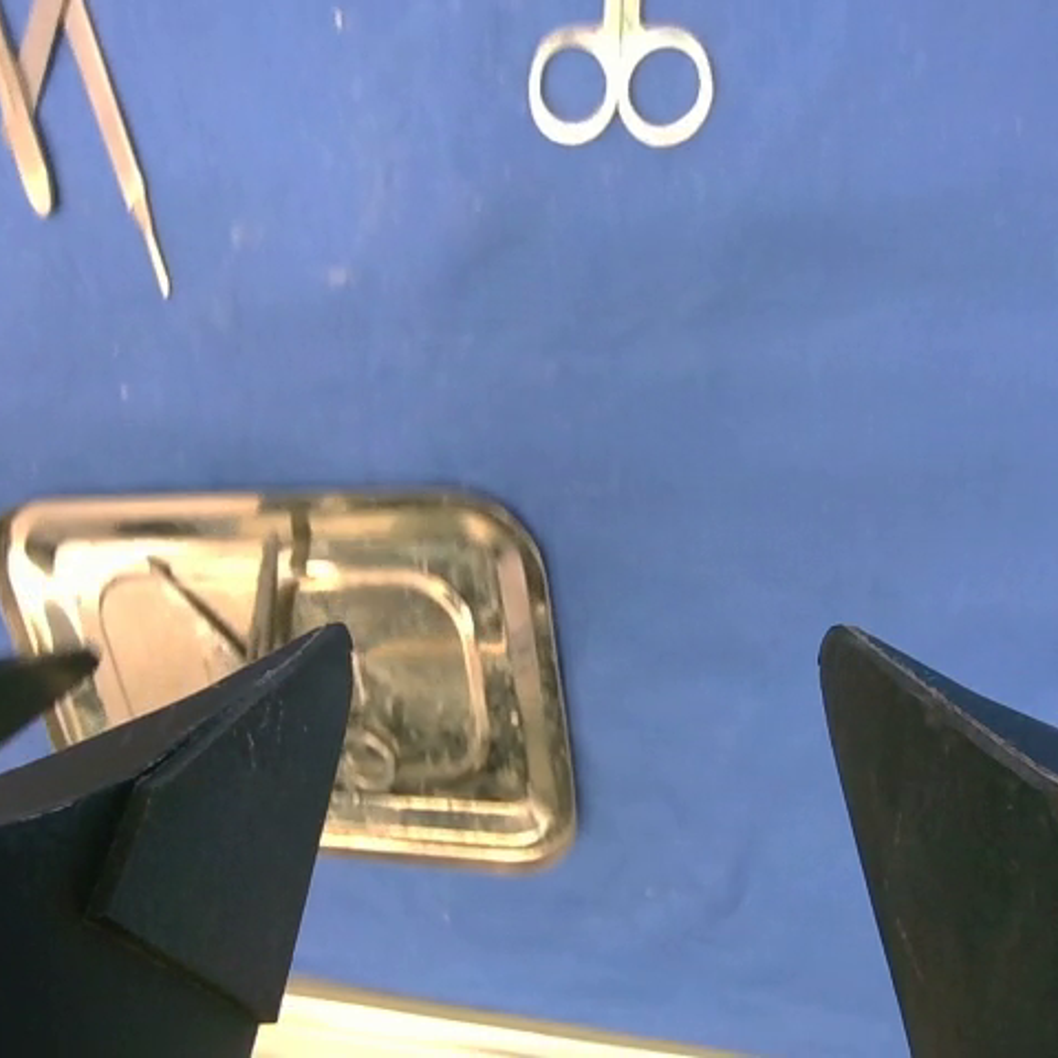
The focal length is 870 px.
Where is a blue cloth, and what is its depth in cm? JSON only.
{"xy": [907, 358], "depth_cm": 25.4}
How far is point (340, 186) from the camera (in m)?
0.275
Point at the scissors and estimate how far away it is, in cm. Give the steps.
Location: (622, 42)
Edges: (532, 73), (710, 73)
Apparent size = 710 - 532 = 178 px
True size: about 5.2 cm
Depth = focal length * true size / apparent size = 870 * 5.2 / 178 = 25.4 cm
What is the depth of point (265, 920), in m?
0.110
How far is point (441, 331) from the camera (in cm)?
28.3
